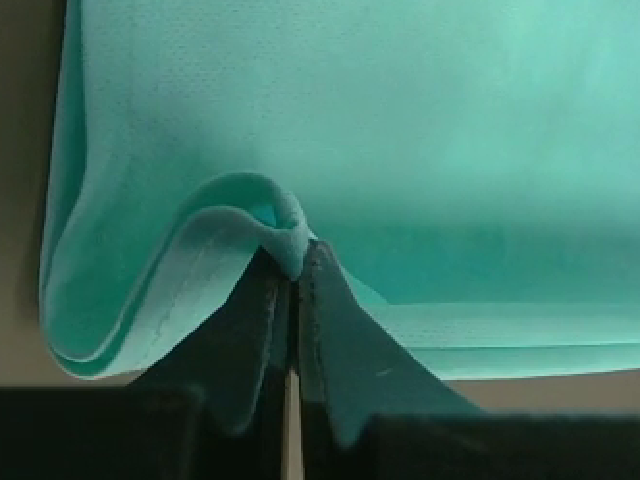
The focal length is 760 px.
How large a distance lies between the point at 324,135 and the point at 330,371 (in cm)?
9.7

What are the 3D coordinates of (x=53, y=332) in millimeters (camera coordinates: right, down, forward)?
(-54, 18, 152)

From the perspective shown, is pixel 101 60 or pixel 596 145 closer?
pixel 101 60

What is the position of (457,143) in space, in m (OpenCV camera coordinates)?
(0.037, -0.026, 0.204)

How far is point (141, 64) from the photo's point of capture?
0.454ft

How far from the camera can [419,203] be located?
0.673 feet

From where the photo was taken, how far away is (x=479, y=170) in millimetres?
215

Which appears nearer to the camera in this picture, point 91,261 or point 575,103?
point 91,261

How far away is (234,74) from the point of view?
15.2 cm

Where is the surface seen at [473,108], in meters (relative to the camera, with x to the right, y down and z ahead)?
(0.041, -0.035, 0.201)

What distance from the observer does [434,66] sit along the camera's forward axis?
18.5 centimetres

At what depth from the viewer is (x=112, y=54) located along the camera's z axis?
5.28 inches

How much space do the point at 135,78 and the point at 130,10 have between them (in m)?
0.01

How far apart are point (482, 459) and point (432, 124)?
6.59 inches

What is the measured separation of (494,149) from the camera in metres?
0.21

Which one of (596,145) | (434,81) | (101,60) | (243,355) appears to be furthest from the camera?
(596,145)

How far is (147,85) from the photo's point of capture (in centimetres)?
14.1

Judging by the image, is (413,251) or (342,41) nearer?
(342,41)

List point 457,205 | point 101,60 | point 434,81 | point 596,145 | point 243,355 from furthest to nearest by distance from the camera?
point 596,145 → point 457,205 → point 434,81 → point 101,60 → point 243,355

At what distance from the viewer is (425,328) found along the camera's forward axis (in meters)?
0.21

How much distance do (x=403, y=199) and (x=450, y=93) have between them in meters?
0.03

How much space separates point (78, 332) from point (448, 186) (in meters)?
0.11

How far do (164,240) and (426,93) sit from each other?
7.8 centimetres
